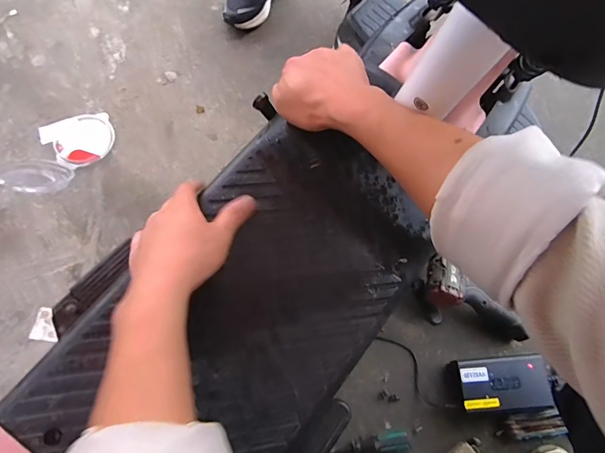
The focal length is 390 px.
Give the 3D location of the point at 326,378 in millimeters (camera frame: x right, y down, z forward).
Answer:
(26, 157, 402)

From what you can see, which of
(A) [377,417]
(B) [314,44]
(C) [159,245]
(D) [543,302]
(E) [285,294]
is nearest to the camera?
(D) [543,302]

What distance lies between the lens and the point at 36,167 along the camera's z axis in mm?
814

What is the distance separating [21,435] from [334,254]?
32.3cm

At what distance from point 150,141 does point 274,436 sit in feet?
2.135

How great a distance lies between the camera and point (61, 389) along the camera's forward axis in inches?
14.82

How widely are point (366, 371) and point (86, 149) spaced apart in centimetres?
69.2

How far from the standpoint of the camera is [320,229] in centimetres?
42.1

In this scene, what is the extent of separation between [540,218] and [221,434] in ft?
0.845

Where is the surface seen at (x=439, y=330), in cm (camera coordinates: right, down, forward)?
(24.2, 18.4, 67.3)

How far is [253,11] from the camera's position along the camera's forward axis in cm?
90.0

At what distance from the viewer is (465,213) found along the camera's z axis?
0.267 meters

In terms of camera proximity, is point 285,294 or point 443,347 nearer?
point 285,294

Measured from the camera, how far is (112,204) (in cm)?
79.4

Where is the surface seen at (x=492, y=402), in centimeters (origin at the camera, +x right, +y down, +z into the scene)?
(30.1, 27.9, 59.6)

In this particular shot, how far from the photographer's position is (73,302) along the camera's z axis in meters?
0.453

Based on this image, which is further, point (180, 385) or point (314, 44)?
point (314, 44)

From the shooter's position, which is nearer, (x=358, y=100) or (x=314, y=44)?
(x=358, y=100)

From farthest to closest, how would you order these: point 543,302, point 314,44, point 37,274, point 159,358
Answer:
point 314,44, point 37,274, point 159,358, point 543,302

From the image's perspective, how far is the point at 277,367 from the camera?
39.7 cm

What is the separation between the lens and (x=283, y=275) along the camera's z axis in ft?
1.348

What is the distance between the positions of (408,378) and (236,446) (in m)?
0.369

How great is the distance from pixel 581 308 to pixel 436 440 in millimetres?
510
